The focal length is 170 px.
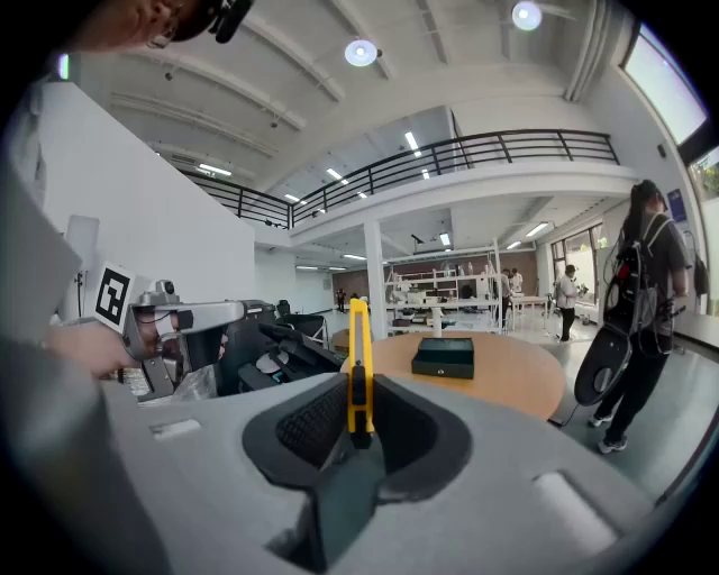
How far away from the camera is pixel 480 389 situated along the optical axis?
0.432m

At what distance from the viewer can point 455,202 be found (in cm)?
229.0

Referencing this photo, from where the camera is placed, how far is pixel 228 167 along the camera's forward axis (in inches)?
160.53

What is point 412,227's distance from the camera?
4.034 m

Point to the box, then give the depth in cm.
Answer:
(444, 358), 65.7 cm

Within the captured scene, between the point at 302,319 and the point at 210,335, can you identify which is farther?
the point at 302,319

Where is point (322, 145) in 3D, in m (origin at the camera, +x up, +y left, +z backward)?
(3.606, 0.993, -3.529)

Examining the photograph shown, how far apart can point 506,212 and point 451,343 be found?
382.6 centimetres

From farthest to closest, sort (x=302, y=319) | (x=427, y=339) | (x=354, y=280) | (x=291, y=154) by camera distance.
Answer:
(x=354, y=280), (x=291, y=154), (x=302, y=319), (x=427, y=339)

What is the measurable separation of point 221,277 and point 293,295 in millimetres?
3858

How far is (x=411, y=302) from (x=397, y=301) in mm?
286

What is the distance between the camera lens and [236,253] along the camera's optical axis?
1711mm

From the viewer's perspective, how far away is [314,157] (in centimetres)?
373.7

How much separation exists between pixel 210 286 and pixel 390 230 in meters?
3.894

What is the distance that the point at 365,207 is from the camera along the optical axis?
291.7 centimetres

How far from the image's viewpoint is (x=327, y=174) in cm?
566.3

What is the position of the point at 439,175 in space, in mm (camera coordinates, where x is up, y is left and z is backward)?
(1737, -1213, -2237)

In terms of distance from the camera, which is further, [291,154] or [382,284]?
[291,154]

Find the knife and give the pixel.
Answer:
[357,349]
